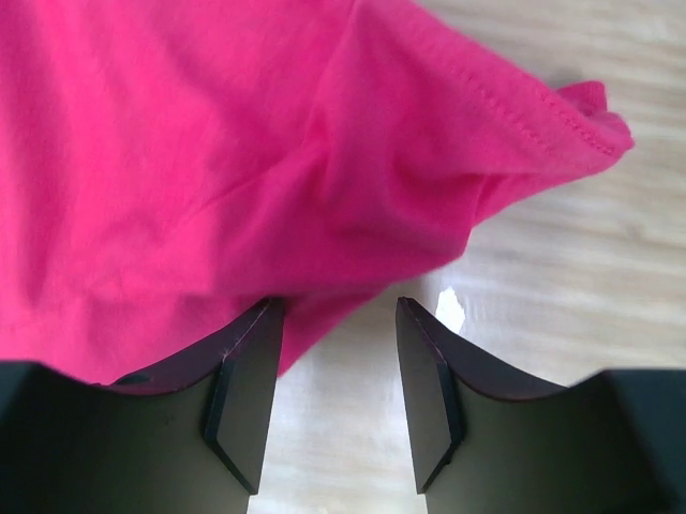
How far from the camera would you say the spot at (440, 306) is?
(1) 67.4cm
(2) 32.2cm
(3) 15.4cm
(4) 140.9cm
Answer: 3
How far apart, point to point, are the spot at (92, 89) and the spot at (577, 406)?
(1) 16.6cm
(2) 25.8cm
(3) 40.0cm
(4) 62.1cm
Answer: 1
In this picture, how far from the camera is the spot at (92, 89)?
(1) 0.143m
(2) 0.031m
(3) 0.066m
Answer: 1
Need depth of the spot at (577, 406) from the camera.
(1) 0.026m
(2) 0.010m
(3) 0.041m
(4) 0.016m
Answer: 3
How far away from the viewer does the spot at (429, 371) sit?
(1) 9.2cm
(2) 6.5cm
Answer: 1
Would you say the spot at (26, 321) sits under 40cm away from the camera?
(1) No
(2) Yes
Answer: 2
